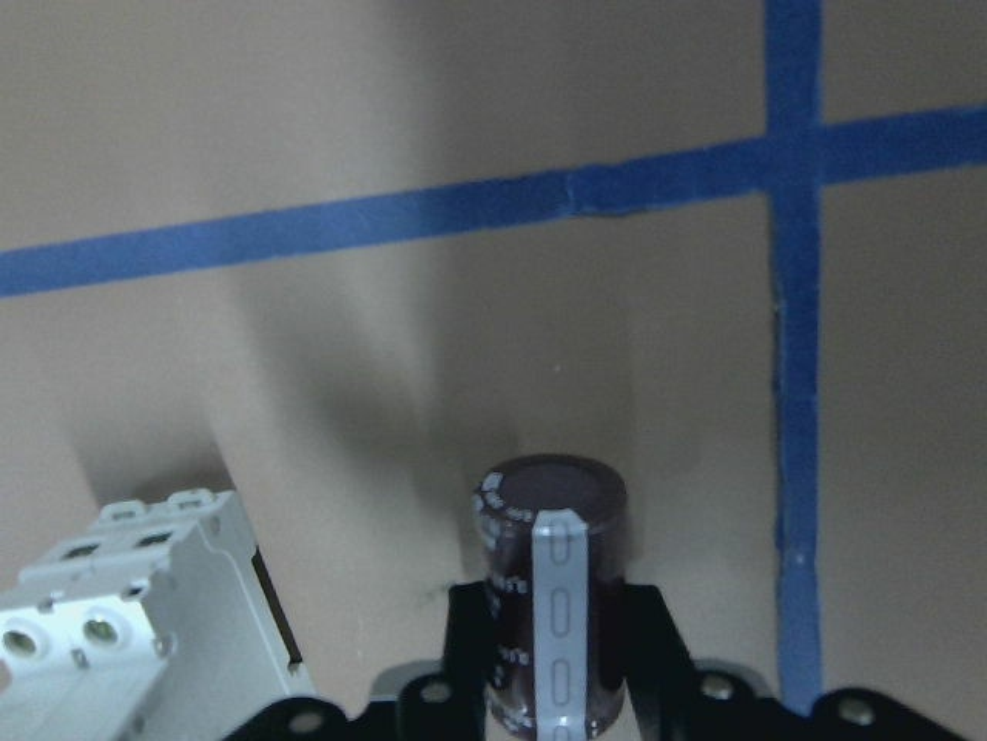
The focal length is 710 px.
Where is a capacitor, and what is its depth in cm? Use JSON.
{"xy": [549, 510], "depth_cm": 13.6}
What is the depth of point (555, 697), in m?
0.142
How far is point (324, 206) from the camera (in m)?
0.145
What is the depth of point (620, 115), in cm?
13.5
